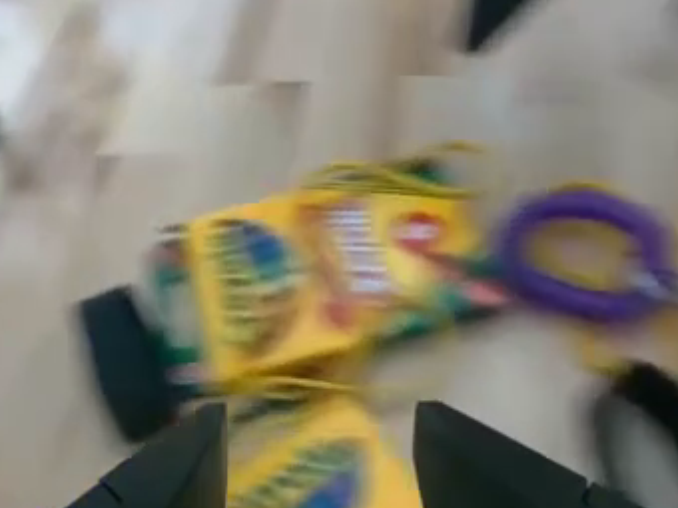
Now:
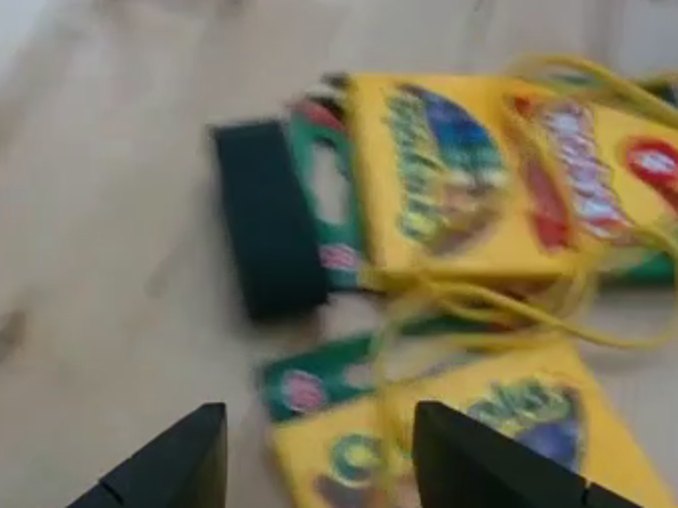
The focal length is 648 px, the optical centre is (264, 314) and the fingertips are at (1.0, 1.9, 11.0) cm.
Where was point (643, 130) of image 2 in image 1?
[408, 207]
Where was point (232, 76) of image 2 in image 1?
[105, 241]
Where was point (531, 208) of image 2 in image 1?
[323, 298]
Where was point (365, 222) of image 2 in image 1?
[204, 341]
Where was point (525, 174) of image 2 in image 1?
[318, 270]
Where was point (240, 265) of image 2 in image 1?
[110, 405]
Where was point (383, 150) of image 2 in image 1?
[208, 280]
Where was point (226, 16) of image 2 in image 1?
[99, 189]
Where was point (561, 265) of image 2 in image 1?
[345, 340]
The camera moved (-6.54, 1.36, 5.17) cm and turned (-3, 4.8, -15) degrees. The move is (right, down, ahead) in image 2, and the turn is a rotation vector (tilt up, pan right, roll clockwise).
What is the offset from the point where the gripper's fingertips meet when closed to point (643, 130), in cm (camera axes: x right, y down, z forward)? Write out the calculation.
In image 1: (408, 207)
Lens distortion: small
With the camera's turn undone = (408, 207) rotated by (3, -4.8, 15) degrees = (380, 208)
Disparity in x = 380 - 643 = -263 px
Pixels from centre = 380 - 264 = 116 px
Depth = (focal length * move right - pixels from centre * move ahead) / disparity = (648 * (-6.54) - 116 * 5.17) / (-263) = (-4237.92 - 599.72) / (-263) = -4837.64 / (-263) = 18.4 cm
Right of the camera ~ 10.9 cm
Down from the camera ~ -5.3 cm
Offset = (right, down, depth) - fingertips = (10.9, -5.3, 18.4) - (1.0, 1.9, 11.0) = (9.9, -7.2, 7.4) cm
Between the fingers? no
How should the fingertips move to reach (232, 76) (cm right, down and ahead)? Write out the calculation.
In image 1: (105, 241)
Lens distortion: small
With the camera's turn undone = (105, 241) rotated by (3, -4.8, 15) degrees = (75, 157)
Disparity in x = 75 - 232 = -157 px
Pixels from centre = 75 - 264 = -189 px
Depth = (focal length * move right - pixels from centre * move ahead) / disparity = (648 * (-6.54) - (-189) * 5.17) / (-157) = (-4237.92 - (-977.13)) / (-157) = -3260.79 / (-157) = 20.8 cm
Right of the camera = (x - centre x) * depth / focal length = (232 - 264) * 20.8 / 648 = -1.0 cm
Down from the camera = (y - centre y) * depth / focal length = (76 - 314) * 20.8 / 648 = -7.6 cm
Offset = (right, down, depth) - fingertips = (-1.0, -7.6, 20.8) - (1.0, 1.9, 11.0) = (-2.0, -9.5, 9.8) cm
Between the fingers? no
